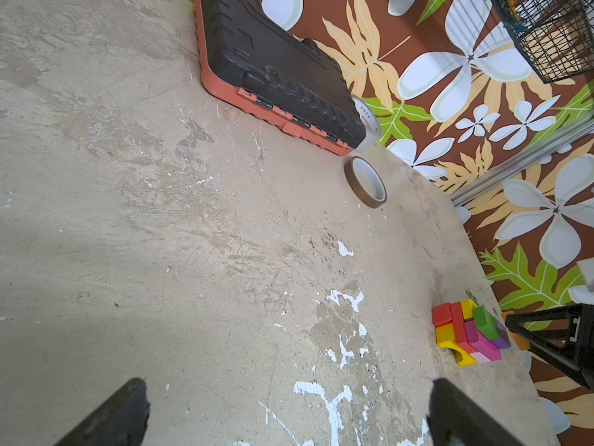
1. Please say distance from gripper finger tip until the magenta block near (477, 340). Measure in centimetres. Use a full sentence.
Right now, the magenta block near (477, 340) is 39.4 centimetres from the gripper tips.
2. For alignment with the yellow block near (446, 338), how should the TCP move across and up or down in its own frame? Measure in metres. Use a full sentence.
Aligning the claw with the yellow block near (446, 338) in the end effector's frame takes 0.233 metres to the right and 0.230 metres down.
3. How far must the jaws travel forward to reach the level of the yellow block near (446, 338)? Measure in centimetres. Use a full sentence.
Only counting the approach direction, the yellow block near (446, 338) is forward of the fingertip plane by 24.7 centimetres.
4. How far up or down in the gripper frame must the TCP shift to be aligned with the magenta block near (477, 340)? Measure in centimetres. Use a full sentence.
For the arm to point straight at the magenta block near (477, 340), its up/down shift in the tool frame is 20.5 centimetres down.
